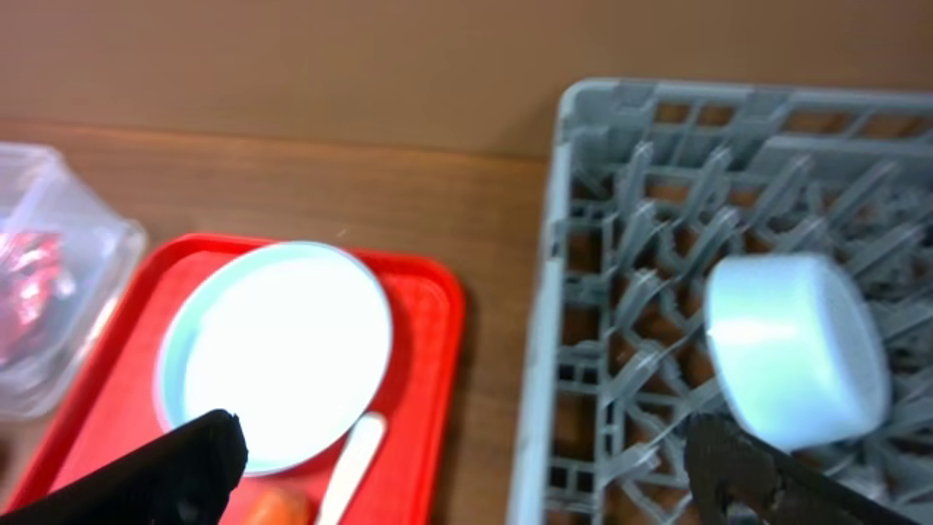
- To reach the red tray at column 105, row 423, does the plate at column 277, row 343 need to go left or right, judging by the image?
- left
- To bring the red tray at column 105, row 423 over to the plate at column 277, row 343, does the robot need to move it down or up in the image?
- up
